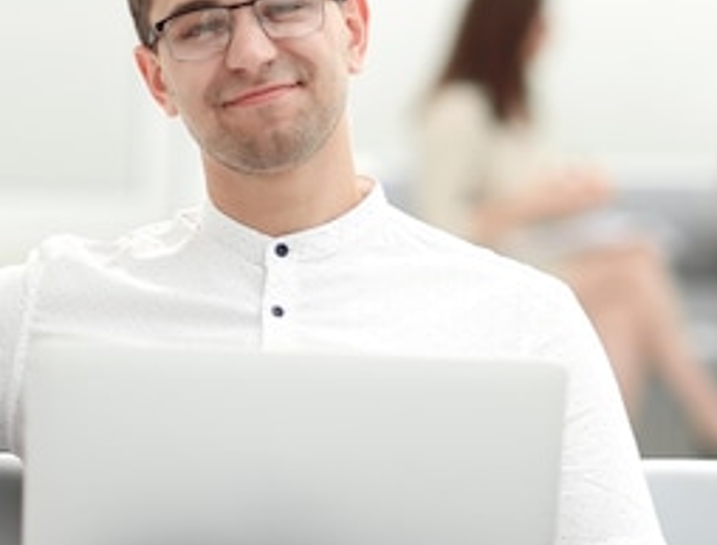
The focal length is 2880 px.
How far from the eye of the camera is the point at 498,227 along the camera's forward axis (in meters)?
6.25

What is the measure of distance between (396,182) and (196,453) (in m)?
4.72

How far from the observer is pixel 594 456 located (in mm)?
2349

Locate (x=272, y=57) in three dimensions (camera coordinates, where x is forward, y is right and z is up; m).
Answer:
(2.40, -0.07, 0.18)

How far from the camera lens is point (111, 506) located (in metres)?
1.98

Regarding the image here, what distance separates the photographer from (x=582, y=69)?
9.93m

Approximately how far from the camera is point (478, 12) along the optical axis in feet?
20.8

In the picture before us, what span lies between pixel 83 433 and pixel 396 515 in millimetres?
222

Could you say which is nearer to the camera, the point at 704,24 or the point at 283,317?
the point at 283,317

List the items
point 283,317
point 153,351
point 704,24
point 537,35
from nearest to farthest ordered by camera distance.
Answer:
point 153,351
point 283,317
point 537,35
point 704,24

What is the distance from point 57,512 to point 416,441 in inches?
10.0

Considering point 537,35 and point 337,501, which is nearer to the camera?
point 337,501

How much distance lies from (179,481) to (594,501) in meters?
0.49

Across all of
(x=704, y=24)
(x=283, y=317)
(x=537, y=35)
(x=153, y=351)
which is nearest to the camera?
(x=153, y=351)

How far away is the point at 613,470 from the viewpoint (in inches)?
92.5

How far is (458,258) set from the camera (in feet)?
8.11

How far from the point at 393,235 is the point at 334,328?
0.35 feet

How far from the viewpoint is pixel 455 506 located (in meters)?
1.98

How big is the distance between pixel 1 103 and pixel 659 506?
26.4 feet

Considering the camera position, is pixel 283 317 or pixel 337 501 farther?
pixel 283 317

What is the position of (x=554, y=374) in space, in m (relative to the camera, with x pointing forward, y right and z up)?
(1.97, 0.13, -0.07)

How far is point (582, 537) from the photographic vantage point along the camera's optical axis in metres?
2.34

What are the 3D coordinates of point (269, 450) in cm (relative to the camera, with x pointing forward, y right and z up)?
(198, -6, -12)
